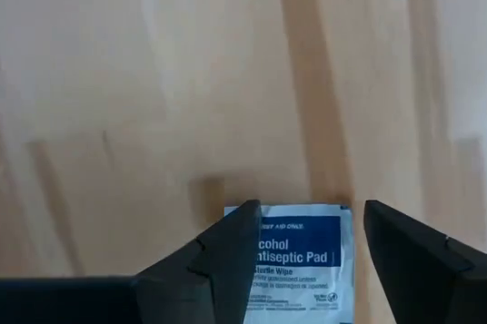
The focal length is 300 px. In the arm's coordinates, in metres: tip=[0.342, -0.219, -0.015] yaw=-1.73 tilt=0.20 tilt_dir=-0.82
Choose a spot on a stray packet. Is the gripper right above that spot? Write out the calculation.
Stray packet: at (302, 291)
Spot straight below the gripper: (316, 211)
Error right in the image ≈ -0.008 m
Error up in the image ≈ -0.021 m
Image right, in the arm's axes = (cos(yaw), sin(yaw)) = (cos(-1.73), sin(-1.73)) = (-0.159, -0.987)
Image up, in the arm's axes = (-sin(yaw), cos(yaw)) = (0.987, -0.159)
Move = error right × image right + error up × image up = -0.008 × (-0.159, -0.987) + (-0.021) × (0.987, -0.159) = (-0.019, 0.011) m
New position = tip + move = (0.342, -0.219) + (-0.019, 0.011) = (0.323, -0.208) m
Distance to move = √((-0.019)² + 0.011²) = 0.022 m
Lined up (within 0.02 m)? 0.022 ≥ 0.02, so no
